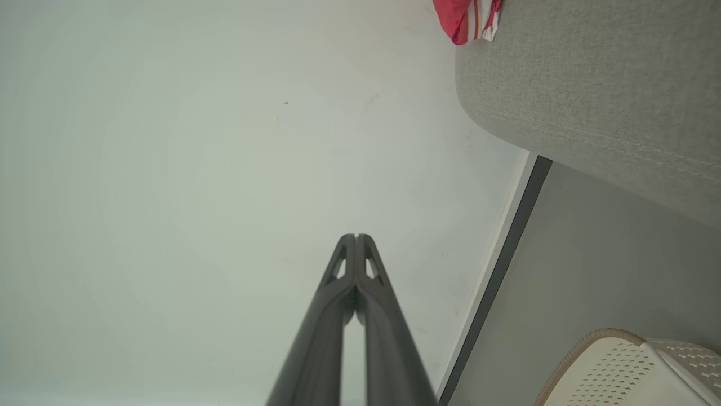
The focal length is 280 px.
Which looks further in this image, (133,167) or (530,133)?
(133,167)

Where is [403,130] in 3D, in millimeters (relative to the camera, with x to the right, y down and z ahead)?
(96, -193, 573)

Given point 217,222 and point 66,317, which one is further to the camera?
point 66,317

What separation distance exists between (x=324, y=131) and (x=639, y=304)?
64.2cm

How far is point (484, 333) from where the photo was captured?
84.3cm

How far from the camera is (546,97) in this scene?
218 mm

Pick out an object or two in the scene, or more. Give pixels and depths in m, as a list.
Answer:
- jersey [464, 17]: 0.265 m
- sofa [591, 84]: 0.172 m

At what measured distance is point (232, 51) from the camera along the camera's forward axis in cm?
49.5

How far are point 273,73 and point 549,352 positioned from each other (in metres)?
0.835

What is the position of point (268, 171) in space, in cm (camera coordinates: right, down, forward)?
(-19.1, -11.3, 59.8)

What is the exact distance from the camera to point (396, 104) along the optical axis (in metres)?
0.550

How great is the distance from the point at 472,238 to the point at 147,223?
31.07 inches

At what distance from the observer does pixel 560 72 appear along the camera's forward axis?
0.645 ft

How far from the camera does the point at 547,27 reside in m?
0.200

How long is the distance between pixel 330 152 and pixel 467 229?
38.8 cm

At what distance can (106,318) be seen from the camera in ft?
2.467

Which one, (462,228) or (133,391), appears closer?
(462,228)

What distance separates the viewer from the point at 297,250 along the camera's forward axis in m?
0.691
